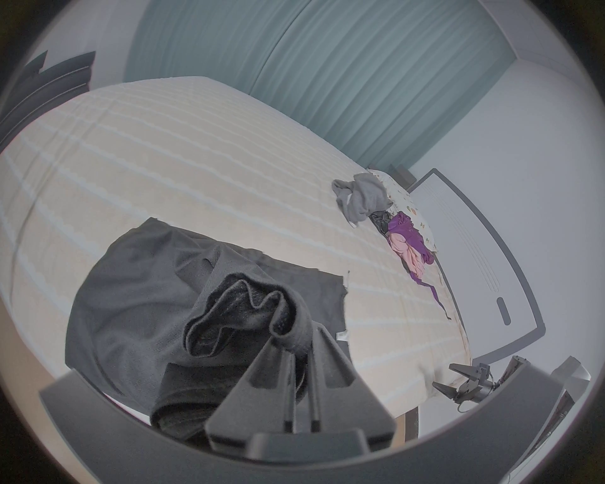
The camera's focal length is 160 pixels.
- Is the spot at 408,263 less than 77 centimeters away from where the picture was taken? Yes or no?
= yes
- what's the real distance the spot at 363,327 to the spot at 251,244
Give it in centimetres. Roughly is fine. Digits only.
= 25
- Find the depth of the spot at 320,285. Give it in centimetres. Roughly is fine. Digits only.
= 26
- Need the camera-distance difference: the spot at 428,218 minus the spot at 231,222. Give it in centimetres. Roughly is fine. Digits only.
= 81
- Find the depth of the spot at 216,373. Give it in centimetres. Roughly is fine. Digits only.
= 11
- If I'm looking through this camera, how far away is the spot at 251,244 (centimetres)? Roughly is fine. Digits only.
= 25
